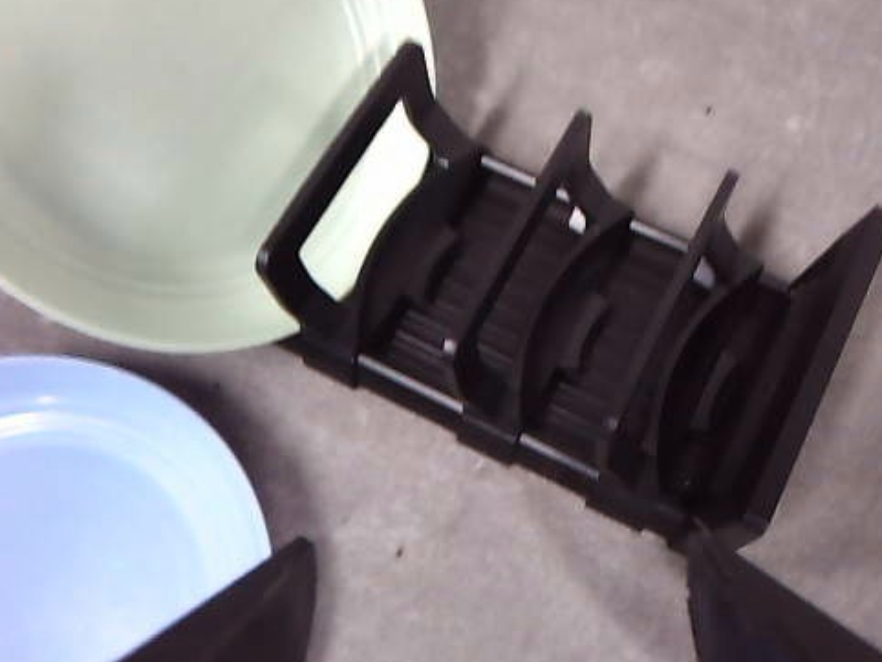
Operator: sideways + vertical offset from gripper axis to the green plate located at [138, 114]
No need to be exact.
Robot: Go 12 centimetres left and 5 centimetres up.
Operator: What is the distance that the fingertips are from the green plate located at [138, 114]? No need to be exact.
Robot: Around 23 centimetres, I'd say.
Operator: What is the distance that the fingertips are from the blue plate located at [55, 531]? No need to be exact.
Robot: Around 25 centimetres, I'd say.
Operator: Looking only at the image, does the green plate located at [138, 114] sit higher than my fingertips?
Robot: Yes.
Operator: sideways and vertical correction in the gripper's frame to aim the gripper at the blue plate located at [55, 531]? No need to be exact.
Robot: It's 17 centimetres left and 10 centimetres down in the gripper's frame.
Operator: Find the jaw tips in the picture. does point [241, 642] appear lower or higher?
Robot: Point [241, 642] is lower in the picture.
